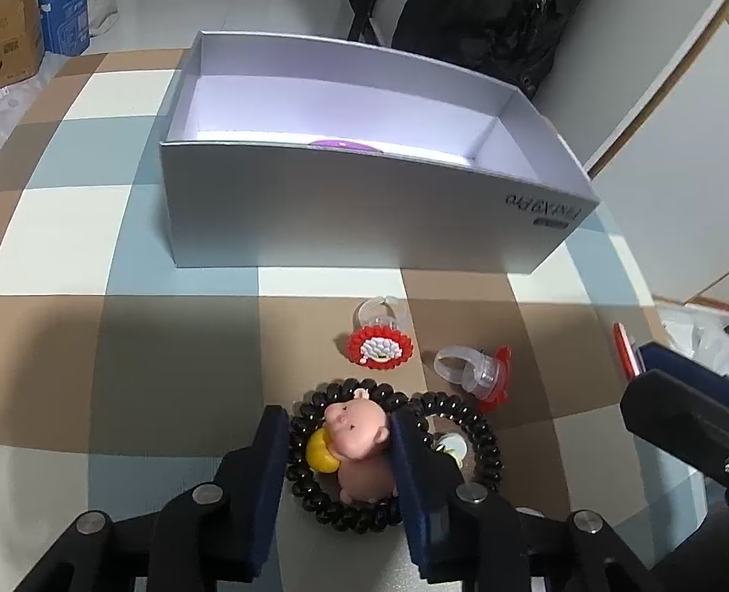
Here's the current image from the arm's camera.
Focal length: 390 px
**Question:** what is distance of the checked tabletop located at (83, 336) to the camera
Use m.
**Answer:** approx. 0.118 metres

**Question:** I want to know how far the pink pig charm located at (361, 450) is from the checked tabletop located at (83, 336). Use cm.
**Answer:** approx. 10.8 centimetres

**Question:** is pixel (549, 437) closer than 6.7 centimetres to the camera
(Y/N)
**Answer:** N

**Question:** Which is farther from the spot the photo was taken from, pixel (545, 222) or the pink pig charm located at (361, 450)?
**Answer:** pixel (545, 222)

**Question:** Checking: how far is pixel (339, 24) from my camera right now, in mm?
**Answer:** approx. 1323 millimetres

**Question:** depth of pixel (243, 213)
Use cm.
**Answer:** approx. 12.9 centimetres

